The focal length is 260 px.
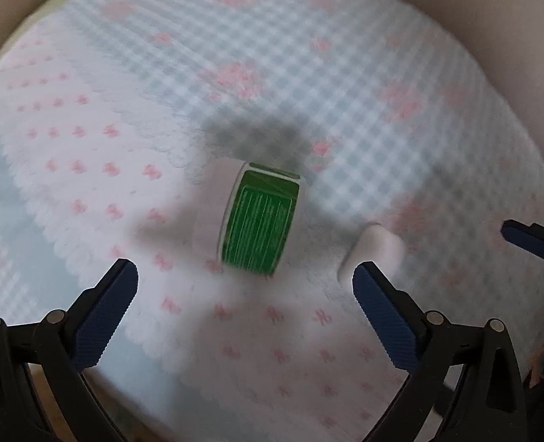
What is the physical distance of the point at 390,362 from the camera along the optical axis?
192mm

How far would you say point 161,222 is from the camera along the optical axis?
0.190m

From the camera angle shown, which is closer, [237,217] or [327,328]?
[237,217]

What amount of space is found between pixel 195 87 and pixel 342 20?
179 millimetres

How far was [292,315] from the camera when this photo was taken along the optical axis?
192 millimetres

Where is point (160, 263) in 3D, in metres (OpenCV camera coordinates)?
(-0.086, 0.035, 0.187)

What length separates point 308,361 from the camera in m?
0.190

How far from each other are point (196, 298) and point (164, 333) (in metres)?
0.044

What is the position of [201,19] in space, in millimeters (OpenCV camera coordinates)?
(-69, -208, 201)

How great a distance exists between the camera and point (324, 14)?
0.211 m

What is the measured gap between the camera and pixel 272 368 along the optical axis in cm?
18.9

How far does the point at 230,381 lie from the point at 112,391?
0.120m

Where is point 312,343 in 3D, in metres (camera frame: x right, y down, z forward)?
(0.034, 0.100, 0.192)

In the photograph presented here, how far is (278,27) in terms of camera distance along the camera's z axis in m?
0.206

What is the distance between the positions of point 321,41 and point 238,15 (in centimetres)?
9.2

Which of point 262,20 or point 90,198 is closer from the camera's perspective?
point 90,198

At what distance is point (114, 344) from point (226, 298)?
0.375 ft

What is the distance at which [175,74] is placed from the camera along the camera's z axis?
0.196 meters

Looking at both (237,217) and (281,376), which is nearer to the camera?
(237,217)

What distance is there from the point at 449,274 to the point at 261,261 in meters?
0.183

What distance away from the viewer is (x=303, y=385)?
0.188 m
